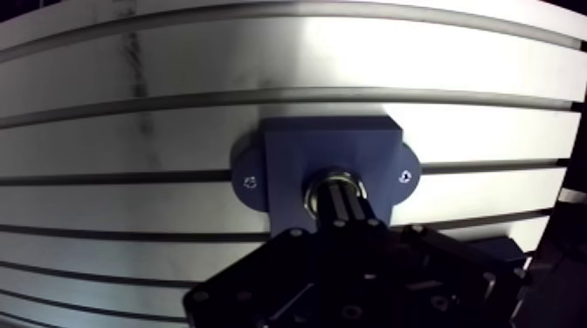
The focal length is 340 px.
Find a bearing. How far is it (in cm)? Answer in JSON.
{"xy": [312, 194], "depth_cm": 18.2}
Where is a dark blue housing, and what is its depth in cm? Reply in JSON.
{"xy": [288, 166], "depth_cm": 18.1}
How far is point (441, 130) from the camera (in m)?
0.20
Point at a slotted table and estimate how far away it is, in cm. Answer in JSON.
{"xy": [175, 105], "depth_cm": 19.5}
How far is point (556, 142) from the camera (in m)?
0.20
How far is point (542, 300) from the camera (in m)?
1.77
